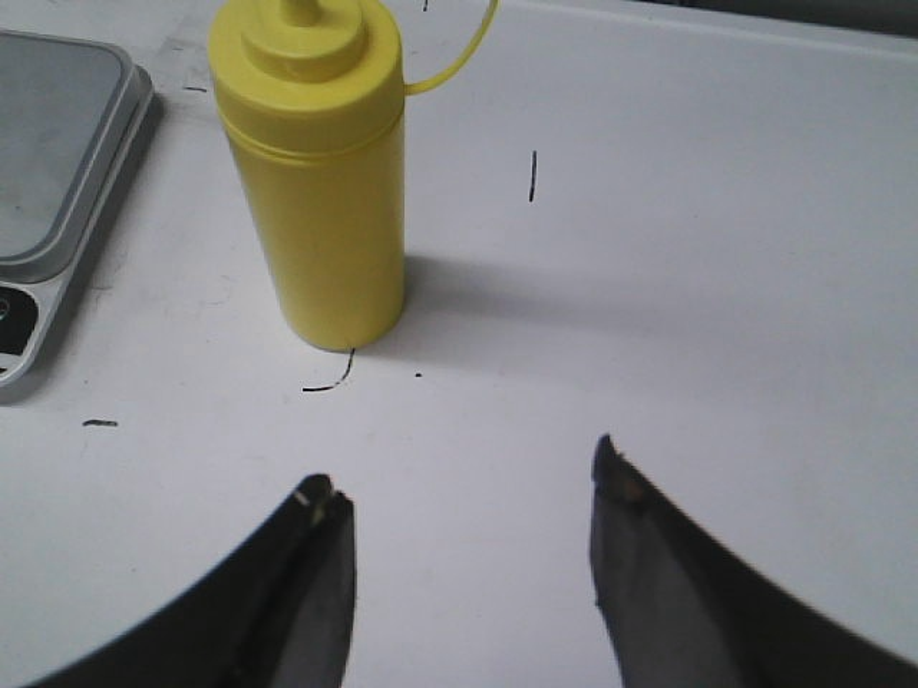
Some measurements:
Question: Between the scale at <75, 96> and the image centre, which has the larger pixel x-coordinate, the object or the centre?
(A) the centre (B) the object
Answer: (A) the centre

Question: After a horizontal flip of this photo, the bottle at <310, 89> would be on which side of the gripper: right or left?
(A) left (B) right
Answer: (B) right

